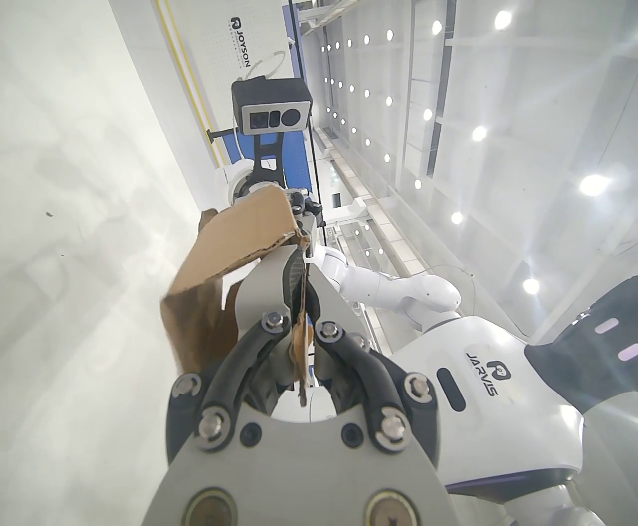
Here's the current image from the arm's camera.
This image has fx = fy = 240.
What is the true 3D distance from the spot at pixel [173, 104] to the spot at pixel [379, 9]? I need it in feet. Digits only. 20.0
The spot at pixel [485, 103] is how far from the camera? I need it in feet. Digits only. 11.9
Looking from the camera, how much further away is the spot at pixel [379, 9] than the spot at pixel [173, 104]? I need it in feet. Digits only. 10.0
What is the depth value of the spot at pixel [381, 301]? I need it in feet. Digits only. 1.9
depth of the spot at pixel [429, 247]
I need it in feet. Digits only. 18.6
